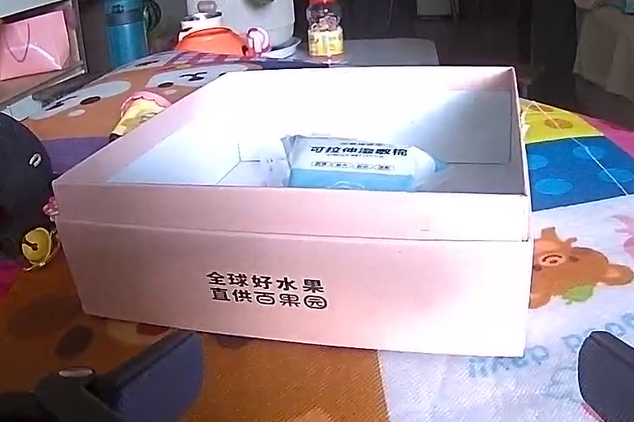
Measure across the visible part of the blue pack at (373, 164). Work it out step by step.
Actual span: about 7.1 cm
Opposite edges: (287, 160), (436, 167)
Span in the image = sqrt((436 - 287)^2 + (167 - 160)^2) = 149 px
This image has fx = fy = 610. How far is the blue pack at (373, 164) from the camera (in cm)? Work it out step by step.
Distance from the camera = focal length * actual span / span in the image = 610 * 7.1 / 149 = 29.1 cm
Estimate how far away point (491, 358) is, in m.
0.223
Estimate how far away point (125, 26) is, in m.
0.876
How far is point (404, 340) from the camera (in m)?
0.227
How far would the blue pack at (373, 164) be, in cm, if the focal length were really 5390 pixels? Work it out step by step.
Distance from the camera = focal length * actual span / span in the image = 5390 * 7.1 / 149 = 256.8 cm
